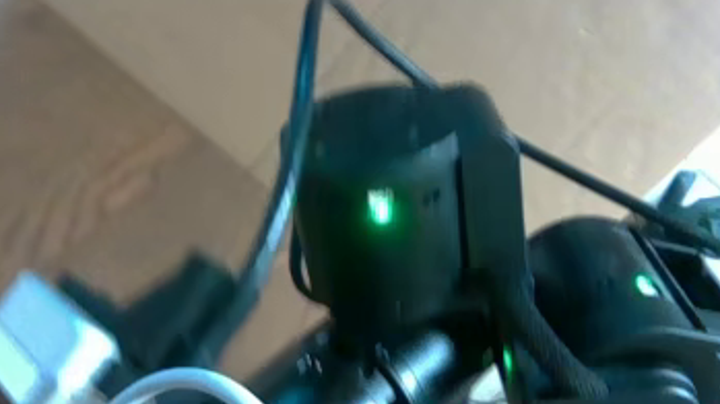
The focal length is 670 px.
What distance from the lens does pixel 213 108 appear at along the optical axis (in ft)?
2.98

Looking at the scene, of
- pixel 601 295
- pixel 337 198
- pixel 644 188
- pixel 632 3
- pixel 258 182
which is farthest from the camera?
pixel 258 182

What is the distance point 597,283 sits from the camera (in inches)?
9.54

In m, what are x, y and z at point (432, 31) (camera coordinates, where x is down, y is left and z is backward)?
(-0.204, -0.085, -0.832)

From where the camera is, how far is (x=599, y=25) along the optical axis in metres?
0.80

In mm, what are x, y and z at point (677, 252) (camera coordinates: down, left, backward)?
(21, -126, -276)

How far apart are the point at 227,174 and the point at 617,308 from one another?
73.0 cm

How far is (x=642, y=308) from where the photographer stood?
232 millimetres

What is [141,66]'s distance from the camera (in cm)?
90.1

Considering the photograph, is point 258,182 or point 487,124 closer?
point 487,124

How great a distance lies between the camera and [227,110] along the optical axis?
90.6cm

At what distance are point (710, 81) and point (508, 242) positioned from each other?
709mm

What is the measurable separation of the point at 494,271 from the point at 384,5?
2.183 ft

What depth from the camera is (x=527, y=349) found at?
0.22 metres

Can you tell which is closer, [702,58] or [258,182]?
[702,58]

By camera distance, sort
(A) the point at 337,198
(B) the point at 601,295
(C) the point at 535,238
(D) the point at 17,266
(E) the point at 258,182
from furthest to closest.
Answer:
(E) the point at 258,182 → (D) the point at 17,266 → (C) the point at 535,238 → (B) the point at 601,295 → (A) the point at 337,198

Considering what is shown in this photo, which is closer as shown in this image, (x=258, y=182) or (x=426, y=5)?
(x=426, y=5)

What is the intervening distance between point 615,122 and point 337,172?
0.72 m

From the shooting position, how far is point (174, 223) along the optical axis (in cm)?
73.9

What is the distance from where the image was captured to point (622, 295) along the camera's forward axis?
236 mm

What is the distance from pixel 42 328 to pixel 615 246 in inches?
8.05

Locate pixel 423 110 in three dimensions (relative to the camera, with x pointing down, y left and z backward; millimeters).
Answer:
(-28, -19, -213)

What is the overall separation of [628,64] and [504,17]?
153 millimetres
